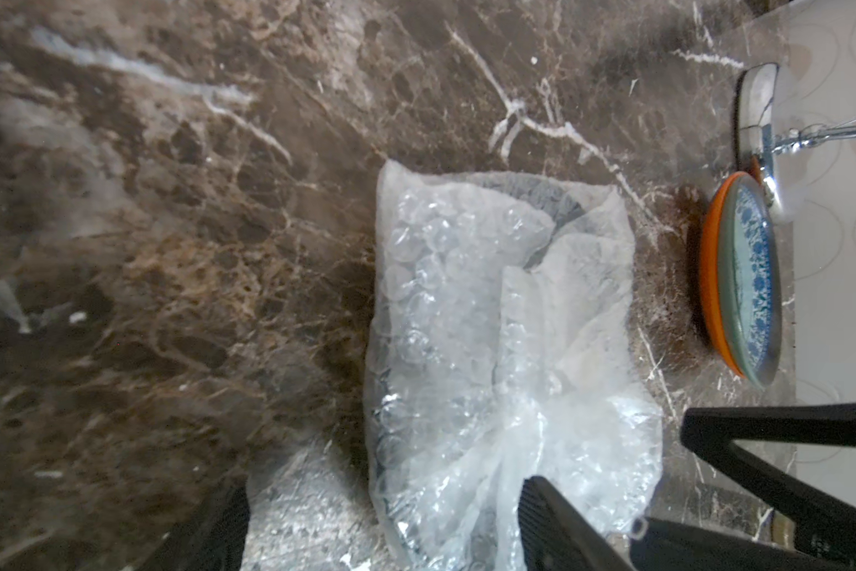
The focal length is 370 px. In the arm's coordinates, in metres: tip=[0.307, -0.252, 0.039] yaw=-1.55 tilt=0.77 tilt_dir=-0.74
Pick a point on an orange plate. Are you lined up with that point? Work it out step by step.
Orange plate: pixel (710, 231)
Spot straight below the gripper: (331, 461)
Offset right in the picture ≈ 0.281 m
Offset up in the picture ≈ 0.096 m
Picture right, in the arm's axes = (cos(yaw), sin(yaw)) = (cos(-1.55), sin(-1.55)) = (0.021, -1.000)
Picture up, in the arm's axes = (-sin(yaw), cos(yaw)) = (1.000, 0.021)
Move = offset right × picture right + offset up × picture up = 0.281 × (0.021, -1.000) + 0.096 × (1.000, 0.021) = (0.102, -0.279) m
New position = tip + move = (0.307, -0.252) + (0.102, -0.279) = (0.409, -0.531) m
Distance to move = √(0.102² + (-0.279)²) = 0.297 m
Lined up (within 0.02 m)? 0.297 ≥ 0.02, so no
